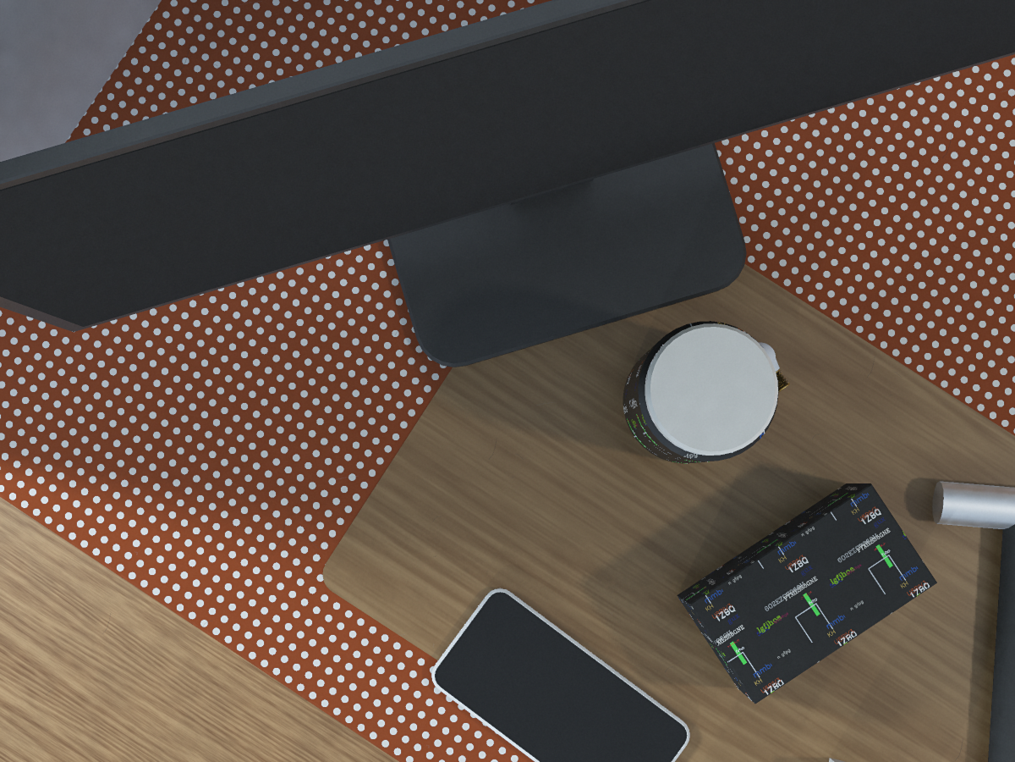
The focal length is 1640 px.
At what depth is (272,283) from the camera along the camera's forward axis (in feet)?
3.481

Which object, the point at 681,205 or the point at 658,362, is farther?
the point at 681,205

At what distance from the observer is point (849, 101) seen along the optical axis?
984mm

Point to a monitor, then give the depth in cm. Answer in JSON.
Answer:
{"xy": [470, 157], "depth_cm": 81.3}

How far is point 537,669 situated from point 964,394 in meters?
0.326

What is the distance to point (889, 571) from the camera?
0.975 m

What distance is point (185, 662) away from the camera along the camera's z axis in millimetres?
1790

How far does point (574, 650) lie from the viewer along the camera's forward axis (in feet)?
3.406

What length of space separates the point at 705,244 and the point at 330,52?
0.900ft

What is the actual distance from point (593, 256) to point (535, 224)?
0.138ft

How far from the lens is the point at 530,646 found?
103.8cm

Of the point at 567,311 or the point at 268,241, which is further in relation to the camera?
the point at 567,311

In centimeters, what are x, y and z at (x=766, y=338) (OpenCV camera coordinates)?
(16.7, -2.8, 105.8)

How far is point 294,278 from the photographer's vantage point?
1.061 metres

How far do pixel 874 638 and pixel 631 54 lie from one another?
1.627 feet

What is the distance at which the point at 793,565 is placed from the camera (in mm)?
975

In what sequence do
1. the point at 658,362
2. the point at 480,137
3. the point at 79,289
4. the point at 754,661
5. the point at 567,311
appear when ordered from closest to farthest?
1. the point at 480,137
2. the point at 79,289
3. the point at 658,362
4. the point at 754,661
5. the point at 567,311

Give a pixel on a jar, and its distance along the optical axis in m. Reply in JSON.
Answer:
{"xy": [701, 394], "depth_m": 0.908}

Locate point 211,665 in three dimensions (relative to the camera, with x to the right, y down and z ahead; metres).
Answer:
(-0.323, 0.311, 1.790)
